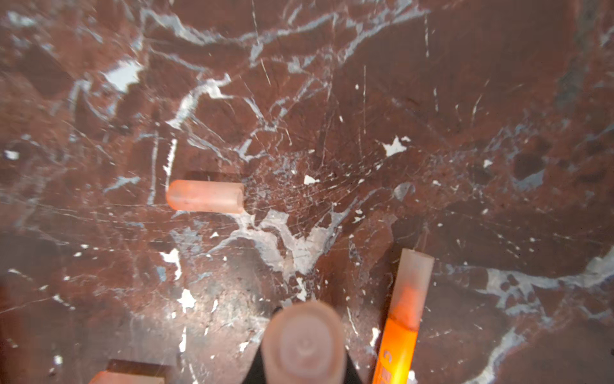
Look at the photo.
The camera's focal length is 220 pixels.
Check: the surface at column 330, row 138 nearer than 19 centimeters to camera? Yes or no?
Yes.
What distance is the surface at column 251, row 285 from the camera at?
The depth is 12.3 centimeters.
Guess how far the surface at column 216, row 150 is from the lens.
The depth is 12.2 centimeters.
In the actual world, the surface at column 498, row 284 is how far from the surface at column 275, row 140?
Just about 14.6 centimeters.
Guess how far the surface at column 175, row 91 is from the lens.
Around 12.2 centimeters.
